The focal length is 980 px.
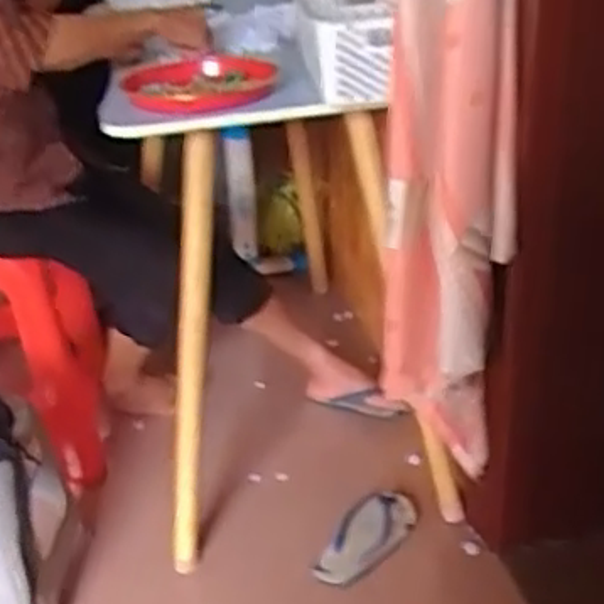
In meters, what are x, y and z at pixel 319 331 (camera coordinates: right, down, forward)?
(0.039, 0.066, 2.175)

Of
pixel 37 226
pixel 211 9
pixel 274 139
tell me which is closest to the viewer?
pixel 37 226

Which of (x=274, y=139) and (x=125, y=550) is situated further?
(x=274, y=139)

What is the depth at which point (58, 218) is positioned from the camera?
1539mm

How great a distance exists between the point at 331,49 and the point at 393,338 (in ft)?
1.302

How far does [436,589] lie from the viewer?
5.815 ft

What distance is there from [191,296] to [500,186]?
1.684ft

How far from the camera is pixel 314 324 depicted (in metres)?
2.198

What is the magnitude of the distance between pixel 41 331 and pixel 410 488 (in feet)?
2.370

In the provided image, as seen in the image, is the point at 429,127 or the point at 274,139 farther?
the point at 274,139

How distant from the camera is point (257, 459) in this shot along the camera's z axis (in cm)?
198.1

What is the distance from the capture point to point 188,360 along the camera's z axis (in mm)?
1491

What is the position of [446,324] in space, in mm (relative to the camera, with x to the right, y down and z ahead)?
(194, 31, 1335)

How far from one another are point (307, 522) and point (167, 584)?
0.312 metres

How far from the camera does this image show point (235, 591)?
1939mm

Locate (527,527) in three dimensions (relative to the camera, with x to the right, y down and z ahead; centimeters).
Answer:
(38.5, 38.5, 167.1)

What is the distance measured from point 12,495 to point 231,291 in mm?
738

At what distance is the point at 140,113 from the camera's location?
1308mm

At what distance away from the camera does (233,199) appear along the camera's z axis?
92.88 inches

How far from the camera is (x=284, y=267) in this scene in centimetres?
248.9

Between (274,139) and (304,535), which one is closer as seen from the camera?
(304,535)

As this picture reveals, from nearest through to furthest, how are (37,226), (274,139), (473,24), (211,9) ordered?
(473,24) → (37,226) → (211,9) → (274,139)

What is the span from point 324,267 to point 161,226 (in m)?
0.789
